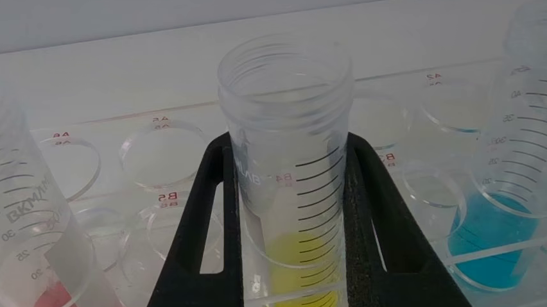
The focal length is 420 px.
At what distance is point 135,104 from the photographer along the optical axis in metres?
0.266

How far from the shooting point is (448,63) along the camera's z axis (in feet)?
0.954

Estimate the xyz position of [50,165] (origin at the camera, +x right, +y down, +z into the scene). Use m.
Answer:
(-0.132, 0.007, 0.236)

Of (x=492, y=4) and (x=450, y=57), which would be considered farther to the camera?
(x=492, y=4)

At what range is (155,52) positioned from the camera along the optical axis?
29.9cm

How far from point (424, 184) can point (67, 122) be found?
21.6cm

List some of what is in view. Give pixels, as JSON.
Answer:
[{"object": "red-liquid tube", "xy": [5, 207]}]

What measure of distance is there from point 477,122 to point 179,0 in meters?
0.218

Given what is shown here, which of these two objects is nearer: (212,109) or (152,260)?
(152,260)

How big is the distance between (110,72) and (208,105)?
8.0cm

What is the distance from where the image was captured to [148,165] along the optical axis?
0.236 metres

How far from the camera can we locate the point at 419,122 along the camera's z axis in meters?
0.255

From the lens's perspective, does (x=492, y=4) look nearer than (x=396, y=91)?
No

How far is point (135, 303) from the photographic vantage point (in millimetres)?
182

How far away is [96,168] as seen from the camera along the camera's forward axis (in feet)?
0.767

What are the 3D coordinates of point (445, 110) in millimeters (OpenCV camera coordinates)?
(106, -26, 262)

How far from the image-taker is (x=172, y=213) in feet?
0.698

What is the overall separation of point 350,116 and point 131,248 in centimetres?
14.8
